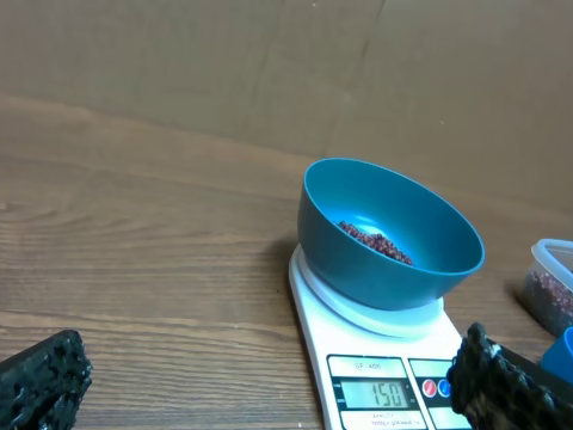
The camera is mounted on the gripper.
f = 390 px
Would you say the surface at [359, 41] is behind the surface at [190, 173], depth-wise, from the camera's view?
yes
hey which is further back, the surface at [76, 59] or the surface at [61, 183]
surface at [76, 59]
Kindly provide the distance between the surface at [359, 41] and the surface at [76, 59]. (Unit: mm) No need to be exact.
406
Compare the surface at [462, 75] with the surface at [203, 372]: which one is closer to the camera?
surface at [203, 372]
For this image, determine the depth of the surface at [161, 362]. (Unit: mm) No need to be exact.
265
